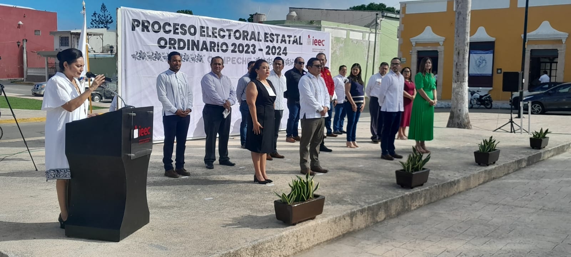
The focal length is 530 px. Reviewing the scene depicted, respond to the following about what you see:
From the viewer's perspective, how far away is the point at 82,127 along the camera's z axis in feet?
15.0

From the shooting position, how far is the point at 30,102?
84.7 ft

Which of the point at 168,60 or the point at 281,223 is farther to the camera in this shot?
the point at 168,60

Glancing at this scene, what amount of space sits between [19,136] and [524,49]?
16.4m

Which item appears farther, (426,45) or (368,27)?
(368,27)

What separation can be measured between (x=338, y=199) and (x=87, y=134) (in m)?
3.06

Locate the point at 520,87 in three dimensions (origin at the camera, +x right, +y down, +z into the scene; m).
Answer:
(6.53, -1.15, 14.80)

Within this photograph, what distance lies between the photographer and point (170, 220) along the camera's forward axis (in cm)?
530

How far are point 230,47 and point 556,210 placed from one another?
7649mm

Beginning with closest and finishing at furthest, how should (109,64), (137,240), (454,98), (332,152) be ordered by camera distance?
(137,240)
(332,152)
(454,98)
(109,64)

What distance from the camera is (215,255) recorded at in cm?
425

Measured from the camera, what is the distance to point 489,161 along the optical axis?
903 centimetres

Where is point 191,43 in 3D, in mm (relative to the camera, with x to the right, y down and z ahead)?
(-1987, -1798, 11242)

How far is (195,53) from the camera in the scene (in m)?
11.3

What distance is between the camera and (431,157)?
9.78 meters

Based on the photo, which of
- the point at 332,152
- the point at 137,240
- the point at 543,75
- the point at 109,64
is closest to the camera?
the point at 137,240

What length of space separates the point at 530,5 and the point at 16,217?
86.5 ft

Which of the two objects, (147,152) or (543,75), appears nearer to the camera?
(147,152)

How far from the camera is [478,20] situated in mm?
27344

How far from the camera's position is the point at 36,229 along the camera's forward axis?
16.0 feet

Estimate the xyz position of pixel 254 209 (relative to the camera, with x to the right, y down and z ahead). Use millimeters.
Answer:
(-333, 882, 5809)

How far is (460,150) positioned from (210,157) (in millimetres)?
5437

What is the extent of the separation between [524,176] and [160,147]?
670cm
